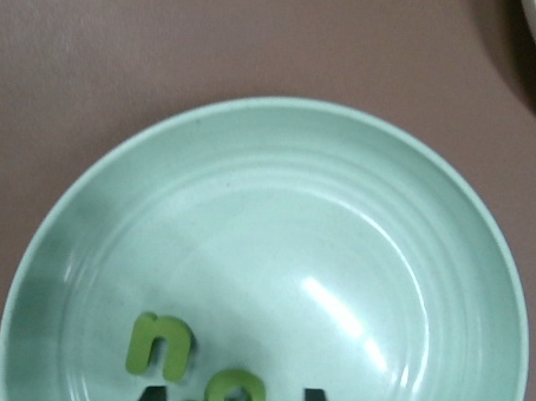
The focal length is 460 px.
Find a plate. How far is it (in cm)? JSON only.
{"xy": [324, 254], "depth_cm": 19.2}
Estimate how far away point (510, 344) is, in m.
0.186
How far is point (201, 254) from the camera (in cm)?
18.5
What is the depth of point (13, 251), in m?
0.178
